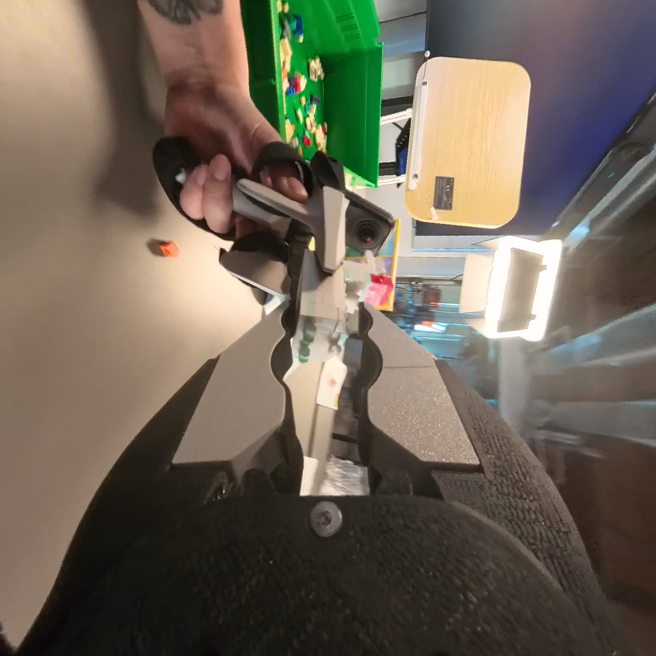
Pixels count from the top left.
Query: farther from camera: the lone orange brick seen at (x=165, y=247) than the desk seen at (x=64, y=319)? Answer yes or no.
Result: yes
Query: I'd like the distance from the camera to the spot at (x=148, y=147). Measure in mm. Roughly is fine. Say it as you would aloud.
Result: one hundred ninety-nine millimetres
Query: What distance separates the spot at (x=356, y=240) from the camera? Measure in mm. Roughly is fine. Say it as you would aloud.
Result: two hundred seventy millimetres
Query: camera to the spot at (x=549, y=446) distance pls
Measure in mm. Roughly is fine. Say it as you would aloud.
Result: three thousand eight hundred seventy-five millimetres
